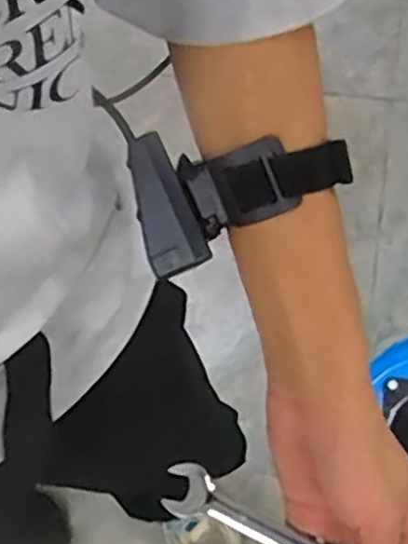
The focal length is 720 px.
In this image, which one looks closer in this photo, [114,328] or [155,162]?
[155,162]

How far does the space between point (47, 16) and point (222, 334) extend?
3.623ft

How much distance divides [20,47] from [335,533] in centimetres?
28.4

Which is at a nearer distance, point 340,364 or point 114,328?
point 340,364

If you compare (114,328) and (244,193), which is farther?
(114,328)

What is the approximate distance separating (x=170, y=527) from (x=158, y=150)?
3.202ft

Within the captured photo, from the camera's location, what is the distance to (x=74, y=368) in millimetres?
463

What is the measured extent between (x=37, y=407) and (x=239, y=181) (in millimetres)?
195

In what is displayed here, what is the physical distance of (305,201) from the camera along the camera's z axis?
1.104 feet

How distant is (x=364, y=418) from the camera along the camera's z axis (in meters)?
0.34

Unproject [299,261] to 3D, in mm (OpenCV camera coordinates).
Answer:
(45, -5, 340)

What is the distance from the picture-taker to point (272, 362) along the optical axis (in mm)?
358

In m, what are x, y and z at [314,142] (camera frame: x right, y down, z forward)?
(0.052, -0.060, 0.331)

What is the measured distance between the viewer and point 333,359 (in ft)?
1.12

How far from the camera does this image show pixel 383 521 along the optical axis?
33.3 cm

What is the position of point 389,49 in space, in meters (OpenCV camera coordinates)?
(0.404, -0.483, 1.520)

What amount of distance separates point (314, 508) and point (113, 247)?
18.9 centimetres

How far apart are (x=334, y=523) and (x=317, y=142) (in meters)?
0.20

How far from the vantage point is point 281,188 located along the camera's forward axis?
327mm

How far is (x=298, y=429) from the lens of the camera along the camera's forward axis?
351mm

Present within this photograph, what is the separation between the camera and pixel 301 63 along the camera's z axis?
12.66 inches
